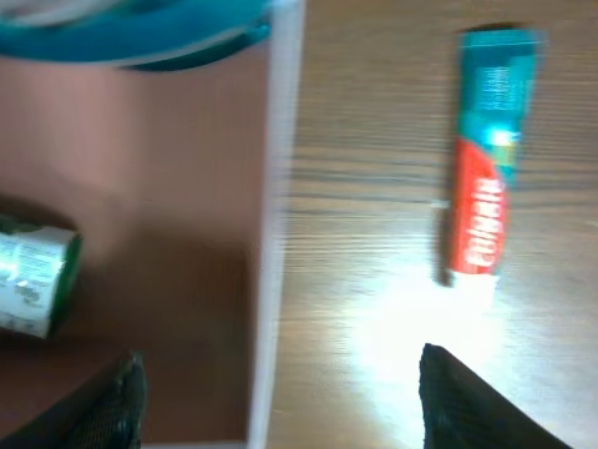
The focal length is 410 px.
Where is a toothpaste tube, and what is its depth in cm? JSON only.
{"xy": [500, 50], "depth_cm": 19.3}
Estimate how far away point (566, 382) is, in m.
0.280
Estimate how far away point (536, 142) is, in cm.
21.9
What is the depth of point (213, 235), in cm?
22.1
